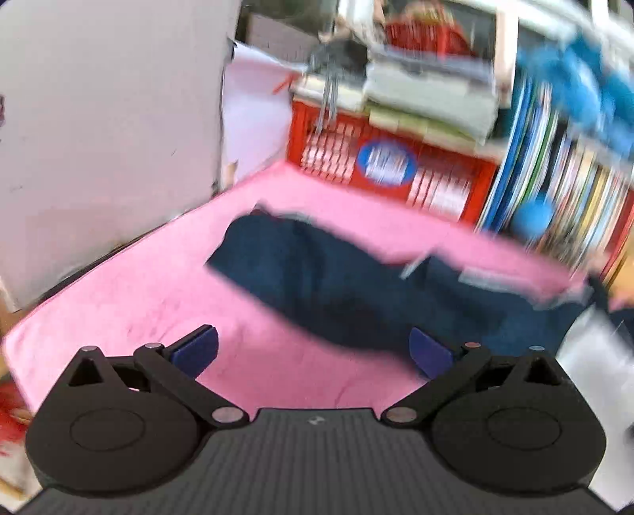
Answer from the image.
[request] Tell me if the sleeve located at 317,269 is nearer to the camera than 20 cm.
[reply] nope
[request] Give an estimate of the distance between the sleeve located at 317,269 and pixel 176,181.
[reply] 19.7 cm
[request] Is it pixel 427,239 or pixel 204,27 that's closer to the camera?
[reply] pixel 204,27
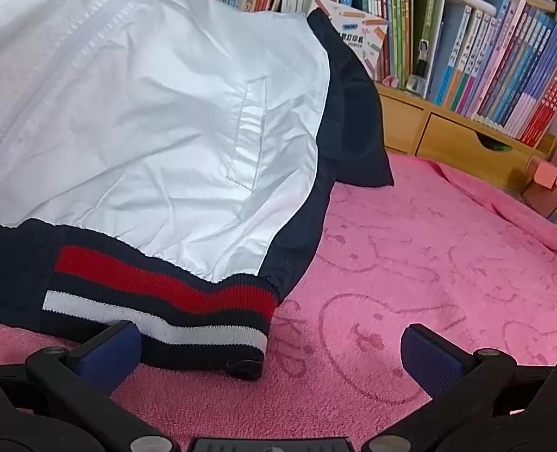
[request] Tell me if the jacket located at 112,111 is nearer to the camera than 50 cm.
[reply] yep
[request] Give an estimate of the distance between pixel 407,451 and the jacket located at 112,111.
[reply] 22.7 cm
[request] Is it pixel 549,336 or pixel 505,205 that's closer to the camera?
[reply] pixel 549,336
